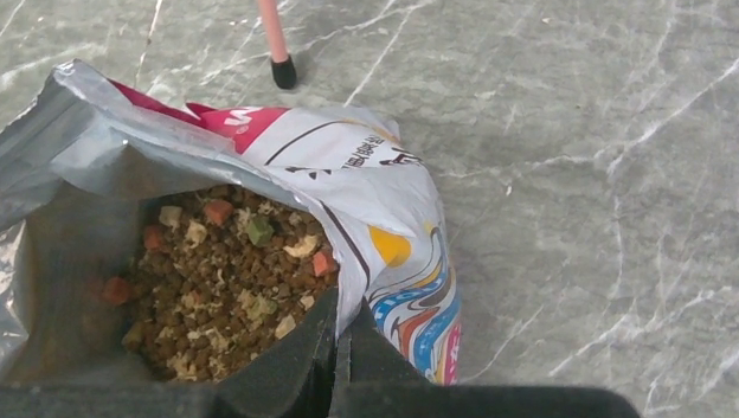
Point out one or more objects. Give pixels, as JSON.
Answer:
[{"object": "kibble", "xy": [219, 277]}]

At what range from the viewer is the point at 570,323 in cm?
42.2

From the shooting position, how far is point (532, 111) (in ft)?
1.457

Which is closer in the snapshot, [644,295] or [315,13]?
[644,295]

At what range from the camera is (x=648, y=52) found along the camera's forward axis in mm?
450

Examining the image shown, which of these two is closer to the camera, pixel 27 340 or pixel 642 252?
pixel 27 340

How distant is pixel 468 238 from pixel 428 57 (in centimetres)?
16.0

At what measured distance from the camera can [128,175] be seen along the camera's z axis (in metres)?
0.196

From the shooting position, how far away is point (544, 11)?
0.455 metres

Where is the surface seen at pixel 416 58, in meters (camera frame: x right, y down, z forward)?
(0.040, -0.129, 0.451)

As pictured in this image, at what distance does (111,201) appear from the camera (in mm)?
211

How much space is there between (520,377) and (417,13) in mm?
320

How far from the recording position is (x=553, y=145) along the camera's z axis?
1.446 ft

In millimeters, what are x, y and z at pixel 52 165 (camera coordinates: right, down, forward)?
(-117, -16, 187)

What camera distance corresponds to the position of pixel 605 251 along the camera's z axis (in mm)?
429

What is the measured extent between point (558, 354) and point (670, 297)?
4.15 inches

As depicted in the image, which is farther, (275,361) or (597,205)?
(597,205)

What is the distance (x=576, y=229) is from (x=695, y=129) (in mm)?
135
